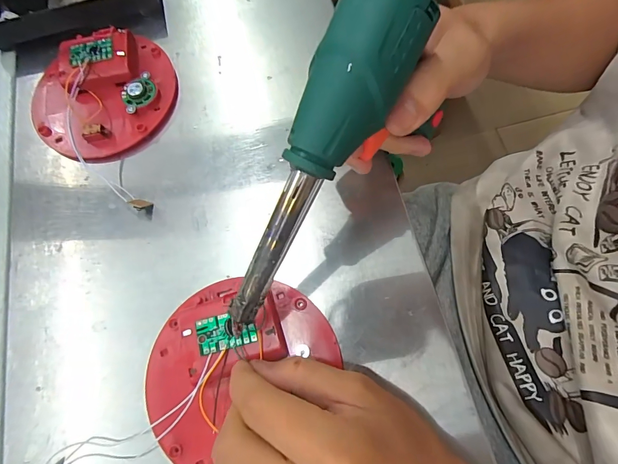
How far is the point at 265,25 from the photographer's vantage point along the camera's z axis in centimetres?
32.2

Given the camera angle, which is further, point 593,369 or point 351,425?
point 593,369

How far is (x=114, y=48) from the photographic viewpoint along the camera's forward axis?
302 millimetres

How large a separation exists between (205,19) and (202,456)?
353 millimetres

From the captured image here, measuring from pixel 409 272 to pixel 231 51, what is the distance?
35.1 cm

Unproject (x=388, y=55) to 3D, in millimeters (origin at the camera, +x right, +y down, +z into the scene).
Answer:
(33, -73, 149)

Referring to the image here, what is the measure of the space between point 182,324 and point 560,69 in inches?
14.51

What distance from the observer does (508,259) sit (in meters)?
0.313

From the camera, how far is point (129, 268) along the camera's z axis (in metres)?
0.263

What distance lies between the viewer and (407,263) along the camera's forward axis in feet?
1.653

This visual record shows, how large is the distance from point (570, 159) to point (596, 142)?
0.024m

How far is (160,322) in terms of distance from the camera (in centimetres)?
24.8

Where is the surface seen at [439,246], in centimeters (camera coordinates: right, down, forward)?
(13.3, 1.5, 36.9)

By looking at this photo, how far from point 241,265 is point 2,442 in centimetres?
19.2

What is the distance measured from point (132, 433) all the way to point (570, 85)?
46.0 centimetres

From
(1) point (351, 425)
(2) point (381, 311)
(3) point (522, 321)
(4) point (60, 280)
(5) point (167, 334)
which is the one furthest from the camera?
(2) point (381, 311)

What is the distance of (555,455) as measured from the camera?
0.272 meters

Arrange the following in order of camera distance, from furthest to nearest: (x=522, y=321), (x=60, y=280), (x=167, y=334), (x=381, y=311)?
(x=381, y=311), (x=522, y=321), (x=60, y=280), (x=167, y=334)

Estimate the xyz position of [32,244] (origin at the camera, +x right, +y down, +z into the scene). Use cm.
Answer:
(-21.4, 0.9, 27.9)

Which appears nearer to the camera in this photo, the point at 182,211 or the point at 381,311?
the point at 182,211

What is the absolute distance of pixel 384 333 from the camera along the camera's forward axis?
48.3 cm

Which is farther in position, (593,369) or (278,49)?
(278,49)

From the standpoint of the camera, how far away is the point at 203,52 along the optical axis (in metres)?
0.324
